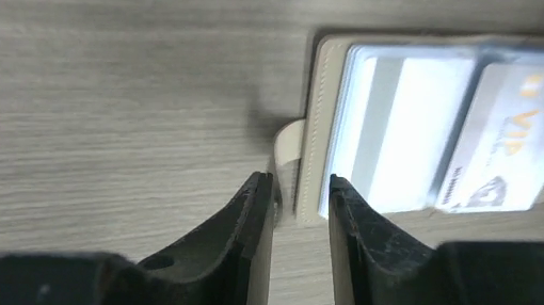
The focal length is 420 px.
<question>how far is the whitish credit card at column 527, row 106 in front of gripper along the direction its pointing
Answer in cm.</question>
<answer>It's 5.4 centimeters.</answer>
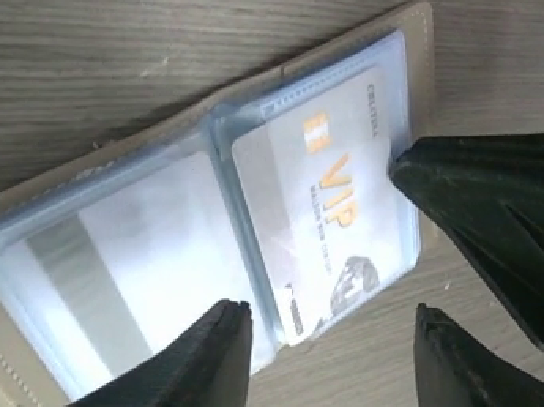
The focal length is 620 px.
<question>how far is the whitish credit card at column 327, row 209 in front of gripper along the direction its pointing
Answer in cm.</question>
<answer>It's 5.2 centimeters.</answer>
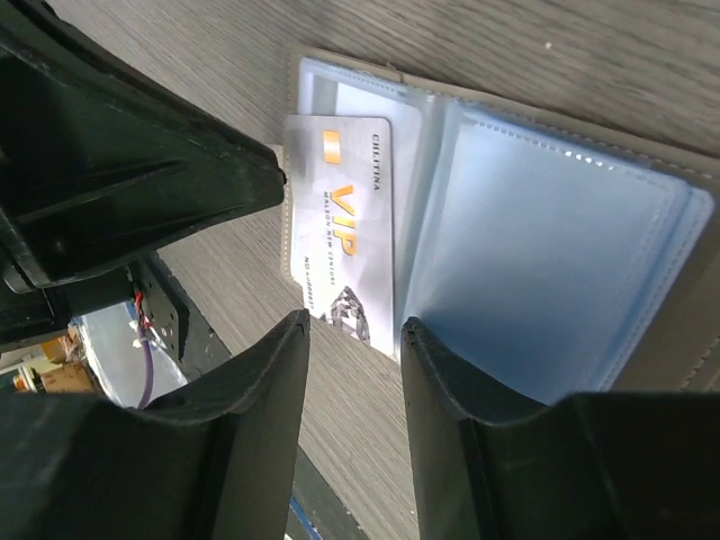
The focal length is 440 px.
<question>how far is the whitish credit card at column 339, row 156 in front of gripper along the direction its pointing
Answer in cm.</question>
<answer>It's 4.6 centimeters.</answer>
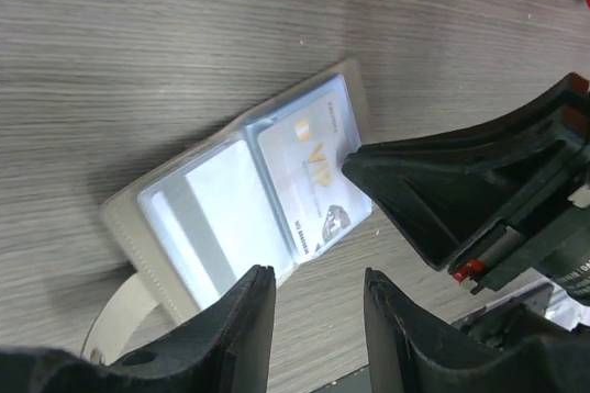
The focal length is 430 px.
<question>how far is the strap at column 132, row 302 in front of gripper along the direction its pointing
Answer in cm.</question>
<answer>It's 1.9 centimeters.</answer>
